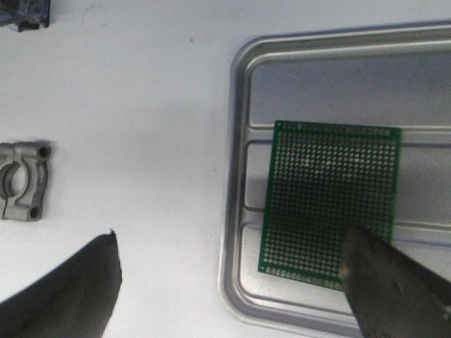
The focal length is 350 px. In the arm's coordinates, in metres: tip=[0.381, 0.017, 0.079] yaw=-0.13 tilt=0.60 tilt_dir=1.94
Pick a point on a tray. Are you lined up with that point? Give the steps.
Tray: pixel (371, 77)
Spot straight below the gripper: (272, 242)
Error right in the picture ≈ 0.053 m
Error up in the picture ≈ 0.080 m
Picture right, in the arm's axes = (cos(yaw), sin(yaw)) = (cos(-0.13), sin(-0.13)) = (0.992, -0.130)
Picture up, in the arm's axes = (-sin(yaw), cos(yaw)) = (0.130, 0.992)
Move = error right * picture right + error up * picture up = 0.053 * (0.992, -0.130) + 0.080 * (0.130, 0.992) = (0.063, 0.072) m
Goal = tip + move = (0.381, 0.017) + (0.063, 0.072) = (0.444, 0.089) m
Length of the move = sqrt(0.063^2 + 0.072^2) = 0.096 m
Lined up (within 0.02 m)? 0.096 >= 0.02, so no
